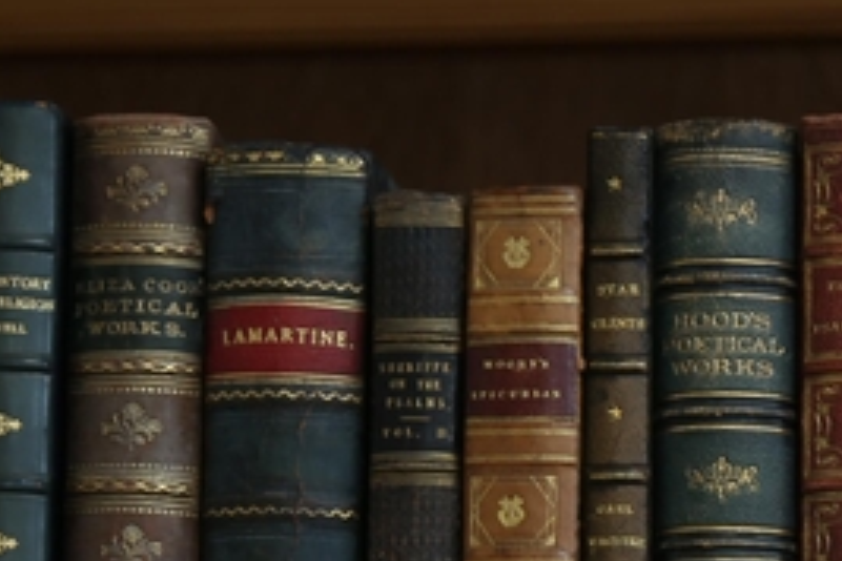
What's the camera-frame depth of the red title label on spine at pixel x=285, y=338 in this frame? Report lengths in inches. Approx. 44.4 inches.
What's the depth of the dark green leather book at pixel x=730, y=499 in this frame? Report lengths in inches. Approx. 43.8 inches.
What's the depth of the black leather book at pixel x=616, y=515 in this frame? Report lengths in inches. Approx. 44.0 inches.
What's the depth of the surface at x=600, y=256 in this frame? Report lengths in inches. Approx. 44.4 inches.
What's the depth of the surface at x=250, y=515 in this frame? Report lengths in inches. Approx. 44.1 inches.
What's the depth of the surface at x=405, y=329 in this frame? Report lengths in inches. Approx. 44.4 inches.
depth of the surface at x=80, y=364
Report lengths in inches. Approx. 44.5 inches.
